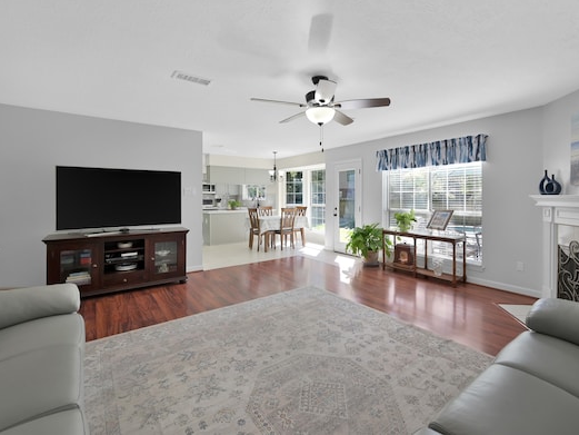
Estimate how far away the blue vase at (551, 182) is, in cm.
323.4
